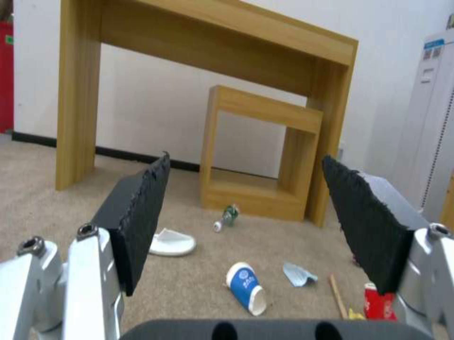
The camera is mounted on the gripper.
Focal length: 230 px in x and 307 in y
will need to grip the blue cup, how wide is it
3.0in
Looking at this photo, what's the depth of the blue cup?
26.2in
